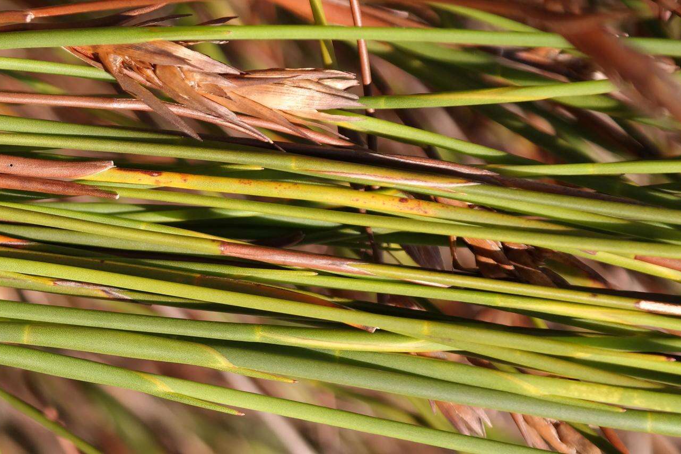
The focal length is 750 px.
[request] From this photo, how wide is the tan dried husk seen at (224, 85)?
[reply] approx. 1.1 centimeters
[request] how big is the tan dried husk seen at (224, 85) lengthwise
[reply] approx. 4.3 centimeters
